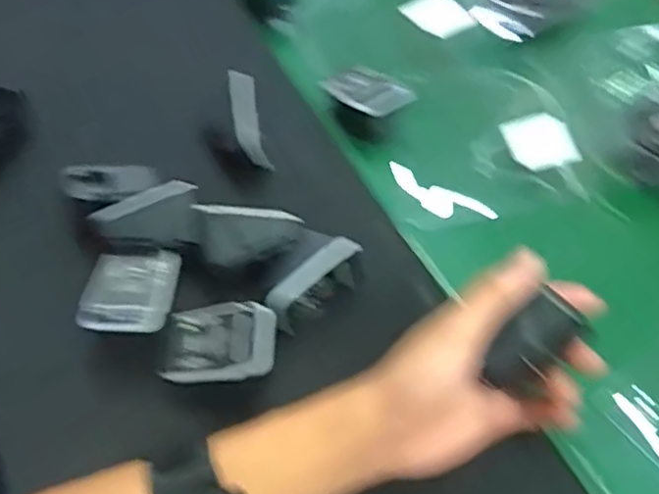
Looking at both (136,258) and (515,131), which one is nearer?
(136,258)

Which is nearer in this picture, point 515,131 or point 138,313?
point 138,313

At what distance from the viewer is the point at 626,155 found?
0.51 metres

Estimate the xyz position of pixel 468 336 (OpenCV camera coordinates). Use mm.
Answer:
(75, 49, 345)

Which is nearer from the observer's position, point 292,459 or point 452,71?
point 292,459

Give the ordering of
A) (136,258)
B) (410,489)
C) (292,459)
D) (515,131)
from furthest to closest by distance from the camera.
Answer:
(515,131) → (136,258) → (410,489) → (292,459)

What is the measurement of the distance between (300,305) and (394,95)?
19.3cm

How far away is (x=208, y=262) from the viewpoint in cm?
43.8

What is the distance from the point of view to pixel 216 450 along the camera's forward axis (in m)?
0.35

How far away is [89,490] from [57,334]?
0.17 metres

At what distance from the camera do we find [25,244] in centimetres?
48.0

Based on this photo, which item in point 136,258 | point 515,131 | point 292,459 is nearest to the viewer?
point 292,459

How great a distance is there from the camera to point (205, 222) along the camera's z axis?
433mm

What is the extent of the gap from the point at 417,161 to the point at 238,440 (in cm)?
30.7

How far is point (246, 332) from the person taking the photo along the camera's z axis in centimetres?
39.4

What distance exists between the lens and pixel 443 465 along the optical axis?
36.9 cm

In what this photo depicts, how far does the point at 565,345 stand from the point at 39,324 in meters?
0.36

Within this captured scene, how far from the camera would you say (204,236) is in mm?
435

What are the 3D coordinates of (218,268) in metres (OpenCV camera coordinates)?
(-0.076, 0.014, 0.439)

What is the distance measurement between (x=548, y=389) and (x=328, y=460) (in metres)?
0.13

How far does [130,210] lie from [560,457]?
1.035 ft

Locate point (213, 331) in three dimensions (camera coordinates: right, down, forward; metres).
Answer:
(-0.073, 0.053, 0.402)

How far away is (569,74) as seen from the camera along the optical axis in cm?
53.5
